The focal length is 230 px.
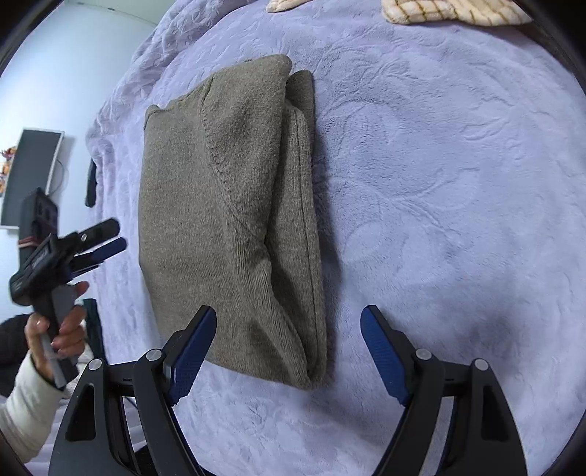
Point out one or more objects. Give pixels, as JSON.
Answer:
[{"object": "dark monitor", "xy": [31, 179]}]

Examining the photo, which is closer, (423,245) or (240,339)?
(423,245)

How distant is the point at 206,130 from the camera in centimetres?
13.5

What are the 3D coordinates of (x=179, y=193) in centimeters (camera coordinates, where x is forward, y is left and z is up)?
(15.8, 8.4, 4.3)

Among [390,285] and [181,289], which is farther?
[181,289]

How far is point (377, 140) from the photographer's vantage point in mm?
121

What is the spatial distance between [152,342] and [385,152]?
366 millimetres

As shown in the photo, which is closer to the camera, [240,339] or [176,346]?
[176,346]

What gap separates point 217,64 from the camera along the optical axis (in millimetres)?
241

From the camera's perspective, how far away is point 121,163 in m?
0.430

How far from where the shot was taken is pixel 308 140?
124mm

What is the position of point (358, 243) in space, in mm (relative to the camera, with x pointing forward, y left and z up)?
(129, -42, 3)

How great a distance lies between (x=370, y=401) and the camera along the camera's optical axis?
11.6 centimetres

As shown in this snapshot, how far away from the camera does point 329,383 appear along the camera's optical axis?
0.432 ft

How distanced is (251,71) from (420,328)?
206mm

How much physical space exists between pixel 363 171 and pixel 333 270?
64mm

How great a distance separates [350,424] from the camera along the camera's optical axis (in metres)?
0.119

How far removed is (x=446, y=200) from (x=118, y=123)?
0.776 meters
